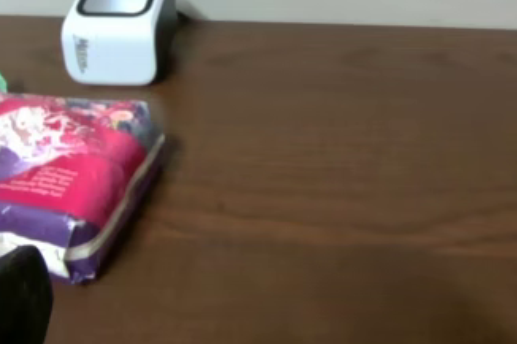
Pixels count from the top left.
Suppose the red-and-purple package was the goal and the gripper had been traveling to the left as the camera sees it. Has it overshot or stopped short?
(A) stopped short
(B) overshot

A

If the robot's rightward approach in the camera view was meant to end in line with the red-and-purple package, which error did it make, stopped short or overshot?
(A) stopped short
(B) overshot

B

